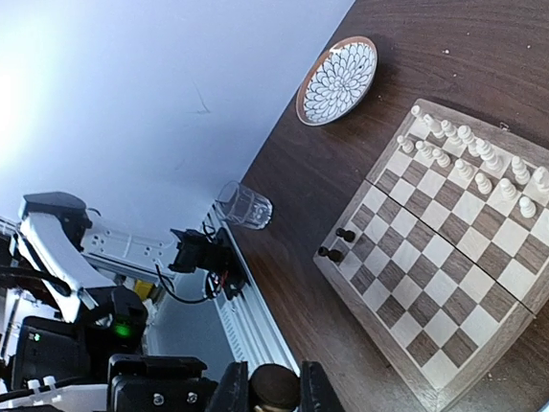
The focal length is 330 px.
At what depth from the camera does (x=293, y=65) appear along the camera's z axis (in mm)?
767

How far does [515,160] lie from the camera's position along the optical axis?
24.4cm

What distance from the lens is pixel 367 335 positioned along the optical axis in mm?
385

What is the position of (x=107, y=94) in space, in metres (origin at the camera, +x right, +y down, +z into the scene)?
(-0.377, -0.253, 0.641)

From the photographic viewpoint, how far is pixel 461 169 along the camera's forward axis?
0.324 metres

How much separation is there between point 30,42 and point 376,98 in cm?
73.0

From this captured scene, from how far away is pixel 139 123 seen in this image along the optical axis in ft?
2.305

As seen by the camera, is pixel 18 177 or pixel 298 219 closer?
pixel 298 219

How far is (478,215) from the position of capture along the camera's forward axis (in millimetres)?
299

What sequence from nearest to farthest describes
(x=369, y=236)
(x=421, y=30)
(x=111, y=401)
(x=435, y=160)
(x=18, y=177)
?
(x=111, y=401), (x=435, y=160), (x=369, y=236), (x=421, y=30), (x=18, y=177)

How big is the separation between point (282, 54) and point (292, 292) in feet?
1.842

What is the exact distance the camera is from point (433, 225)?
34.1 cm

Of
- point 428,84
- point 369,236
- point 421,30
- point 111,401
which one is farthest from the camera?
point 421,30

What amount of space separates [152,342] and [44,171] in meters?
0.612

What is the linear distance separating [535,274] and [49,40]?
0.895 m

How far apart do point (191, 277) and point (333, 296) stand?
1.654 ft

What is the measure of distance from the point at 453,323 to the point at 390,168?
8.70 inches

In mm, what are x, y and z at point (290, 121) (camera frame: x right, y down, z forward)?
(37, -193, 725)

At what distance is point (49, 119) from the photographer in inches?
23.89

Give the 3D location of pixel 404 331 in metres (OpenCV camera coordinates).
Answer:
(0.145, 0.138, 0.323)

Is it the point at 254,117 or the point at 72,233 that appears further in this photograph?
the point at 254,117

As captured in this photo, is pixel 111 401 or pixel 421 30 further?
pixel 421 30

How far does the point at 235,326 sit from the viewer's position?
61.5 cm
